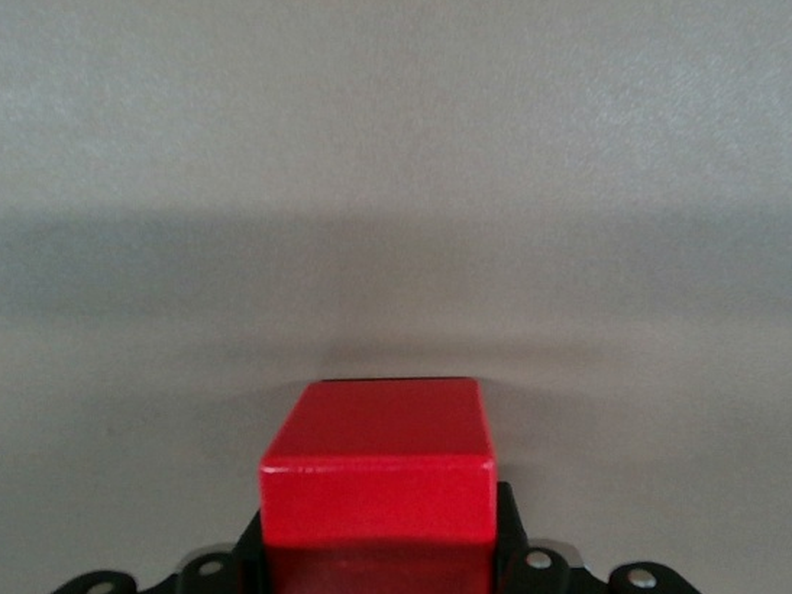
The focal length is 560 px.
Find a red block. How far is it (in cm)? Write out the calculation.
Position in the image: (380, 467)
Edge pixels: (261, 509), (494, 509)
Size in pixels = 494 − 261 = 233 px
Real size ≈ 5.0 cm
Distance from the camera = focal length × real size / size in pixels = 560 × 5.0 / 233 = 12.0 cm
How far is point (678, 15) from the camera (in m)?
0.14
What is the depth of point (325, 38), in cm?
14.3
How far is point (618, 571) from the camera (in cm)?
11.0
